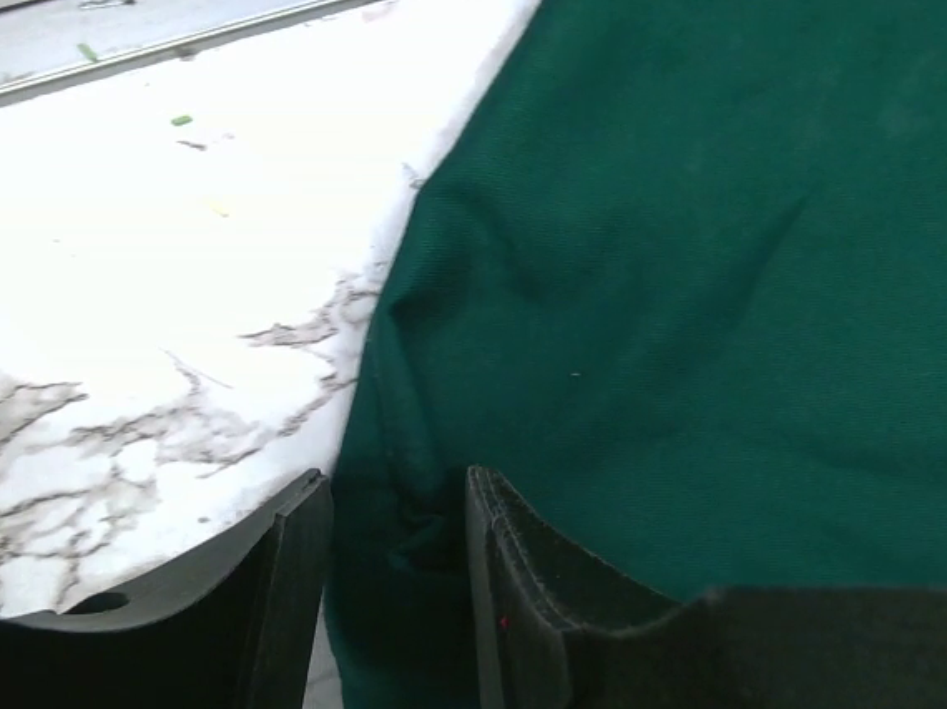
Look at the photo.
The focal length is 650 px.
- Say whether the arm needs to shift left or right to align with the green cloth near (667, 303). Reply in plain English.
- Relative to my fingers, the green cloth is on my right.
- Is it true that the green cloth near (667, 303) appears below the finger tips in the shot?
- No.
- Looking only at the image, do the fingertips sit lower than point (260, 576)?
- No.
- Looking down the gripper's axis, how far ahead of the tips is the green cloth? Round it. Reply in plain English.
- Ignoring sideways offset, the green cloth is ahead of the fingertips along the gripper's pointing direction by 3 centimetres.
